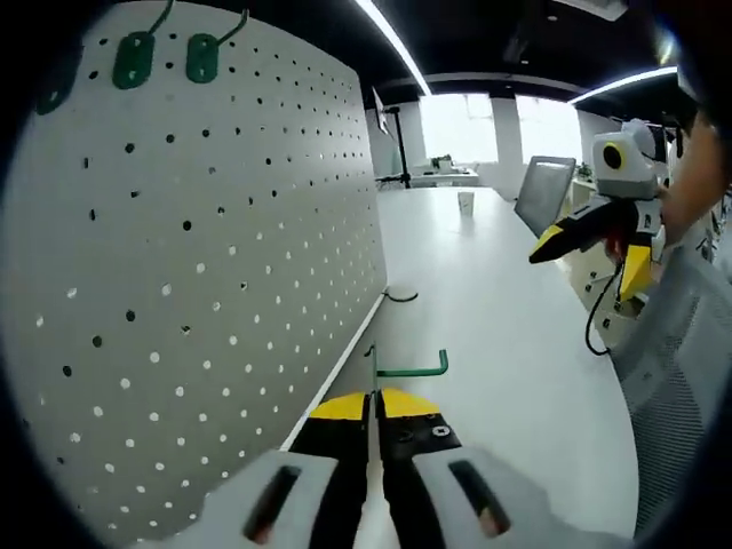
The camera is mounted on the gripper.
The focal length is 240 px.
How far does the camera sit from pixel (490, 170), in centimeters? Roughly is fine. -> Roughly 486 centimeters.
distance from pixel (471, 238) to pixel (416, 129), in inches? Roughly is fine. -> Roughly 217 inches.
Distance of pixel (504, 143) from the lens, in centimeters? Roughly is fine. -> Roughly 451 centimeters.
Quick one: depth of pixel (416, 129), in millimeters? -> Roughly 4856 millimeters.
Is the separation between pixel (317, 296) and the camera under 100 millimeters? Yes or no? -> No.
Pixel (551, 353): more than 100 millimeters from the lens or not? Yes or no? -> Yes.
